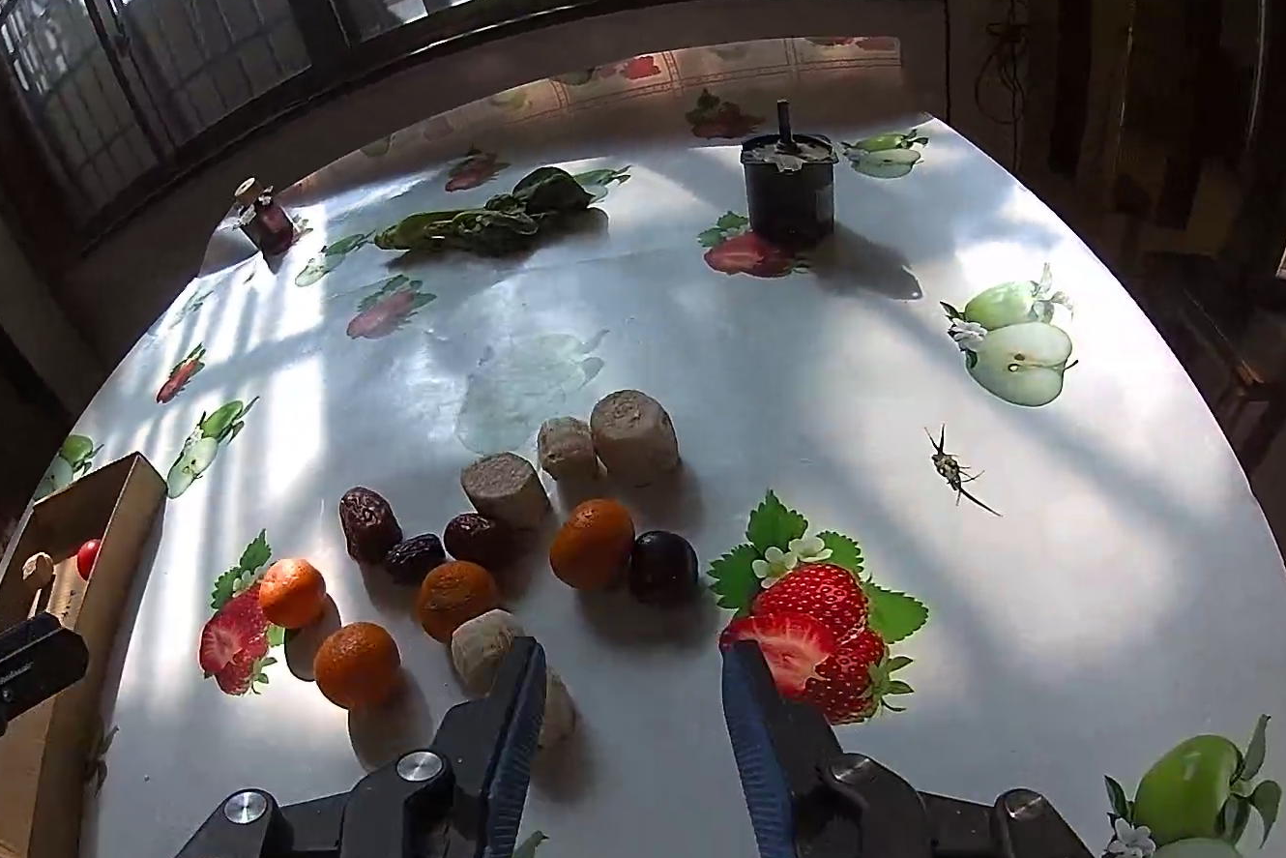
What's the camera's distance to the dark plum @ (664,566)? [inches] The distance from the camera to the dark plum @ (664,566) is 8.0 in.
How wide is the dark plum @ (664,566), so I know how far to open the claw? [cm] To fit around the dark plum @ (664,566), the fingers should spread 2.5 cm.
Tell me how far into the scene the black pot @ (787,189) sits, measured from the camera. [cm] In this image, the depth of the black pot @ (787,189) is roughly 31.6 cm.
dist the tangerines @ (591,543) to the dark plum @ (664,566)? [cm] The tangerines @ (591,543) and the dark plum @ (664,566) are 2.7 cm apart.
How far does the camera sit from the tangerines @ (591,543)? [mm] The distance from the camera to the tangerines @ (591,543) is 205 mm.
